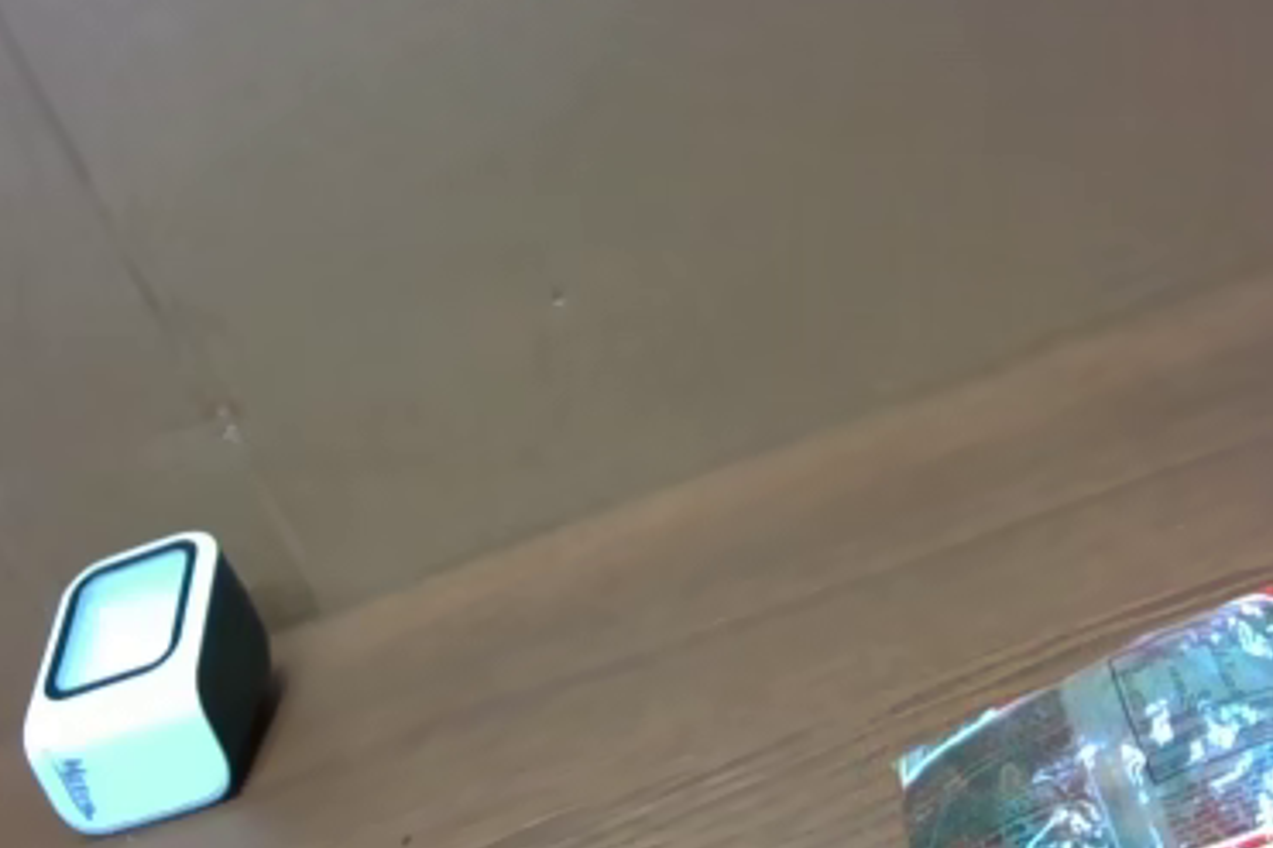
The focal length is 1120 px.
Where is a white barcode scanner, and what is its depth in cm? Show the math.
Pixel: (149, 695)
Edges: (24, 725), (265, 645)
Span in pixels = √((265 − 24)² + (725 − 645)²) = 254 px
Actual span ≈ 11.4 cm
Distance from the camera = focal length × actual span / span in pixels = 1120 × 11.4 / 254 = 50.3 cm
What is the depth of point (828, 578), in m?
0.49
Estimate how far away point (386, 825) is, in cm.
44.7
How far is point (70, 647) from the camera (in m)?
0.53
